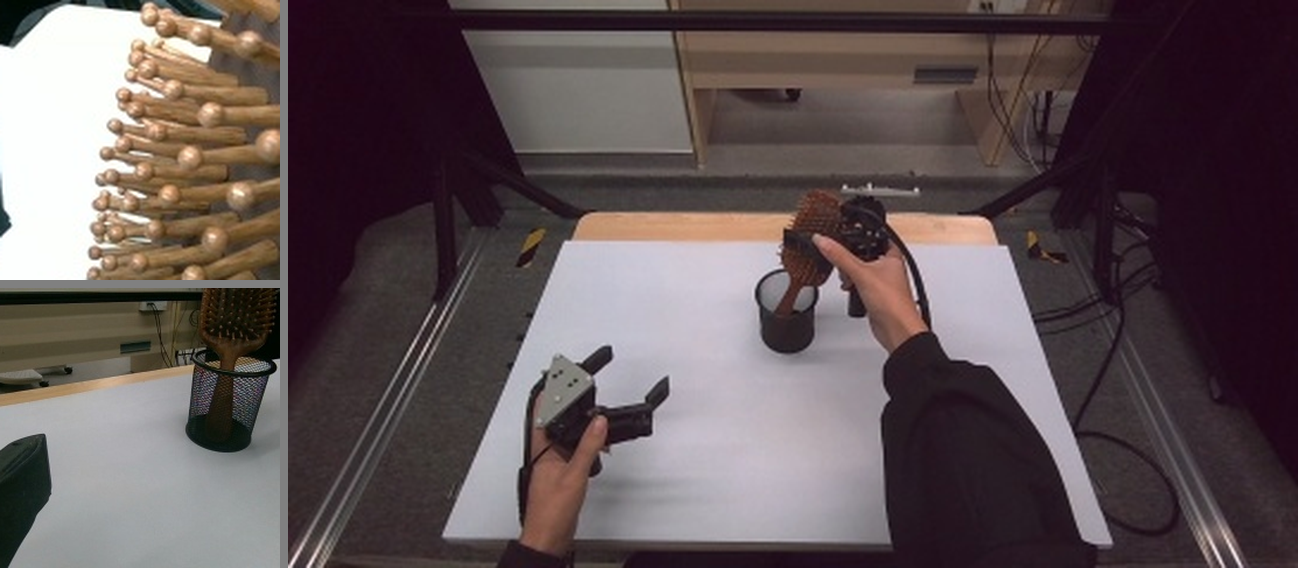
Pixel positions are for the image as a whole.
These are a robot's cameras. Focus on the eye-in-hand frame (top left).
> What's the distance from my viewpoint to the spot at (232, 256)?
6.1 centimeters.
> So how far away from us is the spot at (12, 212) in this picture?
35.5 centimeters.
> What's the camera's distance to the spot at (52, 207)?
34.3 centimeters.
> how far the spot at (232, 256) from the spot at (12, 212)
31.3 centimeters.
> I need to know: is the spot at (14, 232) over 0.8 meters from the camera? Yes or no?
No.
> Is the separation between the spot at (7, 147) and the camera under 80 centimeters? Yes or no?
Yes.
